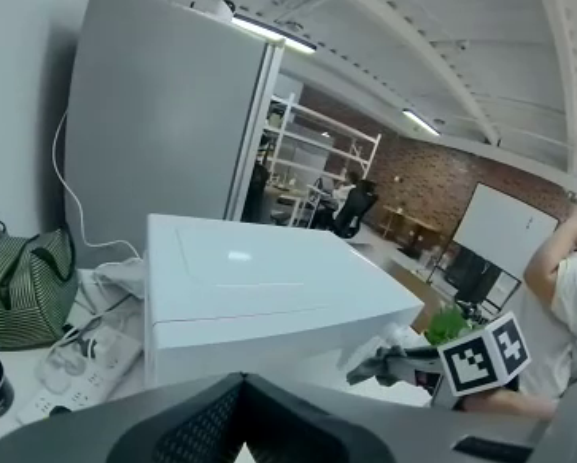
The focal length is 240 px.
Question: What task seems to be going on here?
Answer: Possibly handling the white box-shaped appliance with a gripper

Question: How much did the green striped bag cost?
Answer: I can't tell the bag's price from this photo.

Question: Can you tell me whether the microwave seen at x=263, y=288 or the point at x=201, y=194 is closer to the camera?
Answer: The microwave seen at x=263, y=288.

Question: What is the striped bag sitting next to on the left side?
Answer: A white power strip with cords

